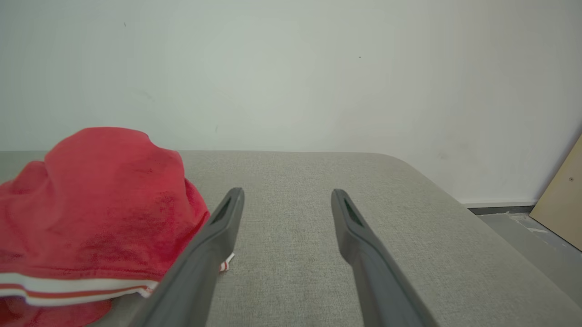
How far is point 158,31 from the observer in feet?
1.654

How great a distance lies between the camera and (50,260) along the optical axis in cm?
12.3

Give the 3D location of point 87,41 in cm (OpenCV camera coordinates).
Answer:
(-48.1, -33.1, 49.8)

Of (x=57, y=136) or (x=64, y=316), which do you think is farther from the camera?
(x=57, y=136)

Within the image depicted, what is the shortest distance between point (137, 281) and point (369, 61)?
2.120 feet

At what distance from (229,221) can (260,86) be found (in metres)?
0.566

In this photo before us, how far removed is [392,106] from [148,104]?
2.181 ft

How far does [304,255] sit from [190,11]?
1.928ft

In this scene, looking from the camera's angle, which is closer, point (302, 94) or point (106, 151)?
point (106, 151)

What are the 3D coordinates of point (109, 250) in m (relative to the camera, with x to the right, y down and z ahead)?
(-0.118, 0.045, 0.142)

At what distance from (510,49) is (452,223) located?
0.633 m

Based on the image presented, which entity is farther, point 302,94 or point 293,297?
point 302,94

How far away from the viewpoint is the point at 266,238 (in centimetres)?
23.8

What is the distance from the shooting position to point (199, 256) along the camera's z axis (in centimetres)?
6.7

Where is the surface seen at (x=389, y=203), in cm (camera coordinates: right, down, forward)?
(14.0, 3.2, 31.7)

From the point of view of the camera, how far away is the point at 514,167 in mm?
759

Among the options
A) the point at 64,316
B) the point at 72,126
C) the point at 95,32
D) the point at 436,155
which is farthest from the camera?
the point at 436,155

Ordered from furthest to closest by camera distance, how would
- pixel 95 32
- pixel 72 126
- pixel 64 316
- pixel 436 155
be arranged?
1. pixel 436 155
2. pixel 72 126
3. pixel 95 32
4. pixel 64 316

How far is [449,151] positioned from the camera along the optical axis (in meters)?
0.711

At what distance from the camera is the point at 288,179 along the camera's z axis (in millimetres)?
351

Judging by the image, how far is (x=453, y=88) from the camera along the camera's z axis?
0.618 metres

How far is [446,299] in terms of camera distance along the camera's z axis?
19.9 cm

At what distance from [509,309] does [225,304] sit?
0.839ft
